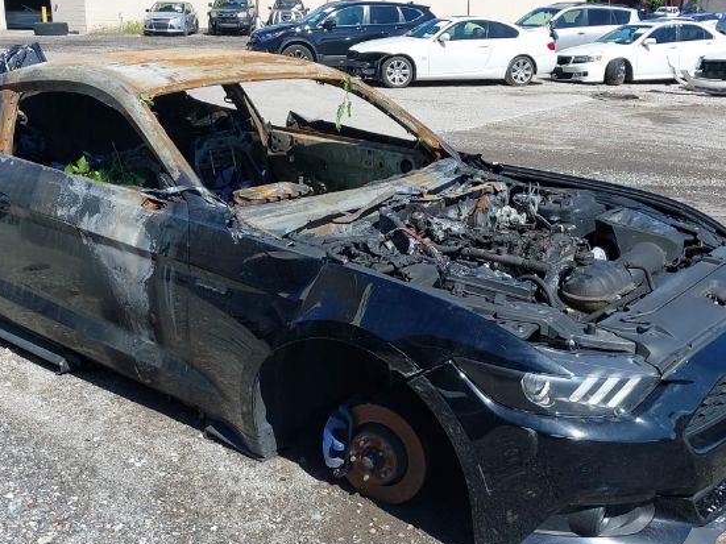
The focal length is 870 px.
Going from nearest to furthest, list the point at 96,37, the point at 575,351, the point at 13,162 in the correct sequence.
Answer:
the point at 575,351, the point at 13,162, the point at 96,37

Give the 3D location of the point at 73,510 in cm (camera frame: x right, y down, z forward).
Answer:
(-112, 92, 335)

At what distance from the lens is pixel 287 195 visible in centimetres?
419

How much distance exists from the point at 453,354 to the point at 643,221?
1669mm

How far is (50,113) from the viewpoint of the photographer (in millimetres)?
4803

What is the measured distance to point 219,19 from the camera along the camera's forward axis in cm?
3393

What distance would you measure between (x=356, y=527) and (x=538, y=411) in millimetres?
970

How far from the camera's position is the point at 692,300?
10.6 feet

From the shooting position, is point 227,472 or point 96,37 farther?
point 96,37

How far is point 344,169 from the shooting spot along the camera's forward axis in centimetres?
500

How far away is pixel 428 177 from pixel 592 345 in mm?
1773

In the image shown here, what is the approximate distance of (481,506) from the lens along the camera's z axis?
2.86 m

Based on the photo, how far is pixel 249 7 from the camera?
34373mm

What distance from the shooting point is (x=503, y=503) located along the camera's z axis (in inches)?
111

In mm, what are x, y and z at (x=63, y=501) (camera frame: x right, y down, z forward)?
(-1180, 904, 3415)

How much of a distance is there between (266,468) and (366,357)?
2.60ft

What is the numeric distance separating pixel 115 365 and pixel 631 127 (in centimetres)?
1136

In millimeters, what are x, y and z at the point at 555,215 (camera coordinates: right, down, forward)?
(909, -268, 4109)

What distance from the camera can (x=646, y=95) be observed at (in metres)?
17.7

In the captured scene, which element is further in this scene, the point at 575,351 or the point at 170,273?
the point at 170,273

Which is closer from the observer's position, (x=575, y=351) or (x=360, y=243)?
(x=575, y=351)

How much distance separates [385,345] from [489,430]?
1.45 ft

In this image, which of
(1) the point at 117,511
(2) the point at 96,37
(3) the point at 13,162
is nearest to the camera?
(1) the point at 117,511
